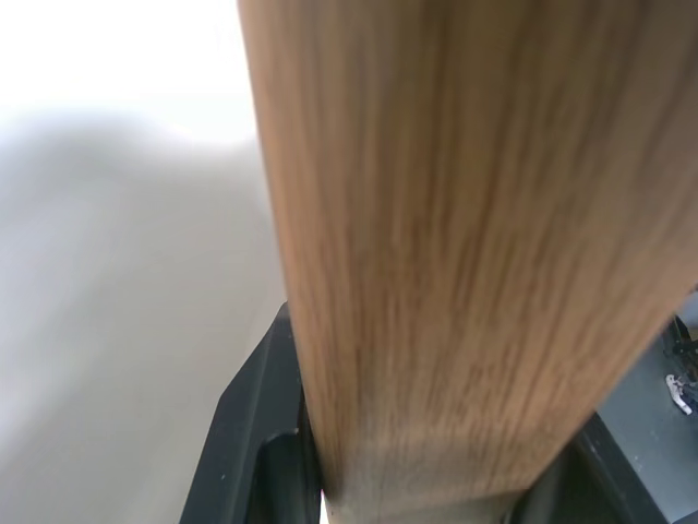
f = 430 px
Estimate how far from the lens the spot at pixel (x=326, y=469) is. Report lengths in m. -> 0.062 m.
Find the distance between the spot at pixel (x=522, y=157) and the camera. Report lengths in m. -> 0.035 m.
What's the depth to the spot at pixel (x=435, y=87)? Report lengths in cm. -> 3.2 cm.
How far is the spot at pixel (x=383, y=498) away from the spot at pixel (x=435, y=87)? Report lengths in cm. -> 5.6 cm.
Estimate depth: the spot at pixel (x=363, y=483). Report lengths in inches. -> 2.4 in.
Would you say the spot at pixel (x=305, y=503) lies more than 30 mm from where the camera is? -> Yes.
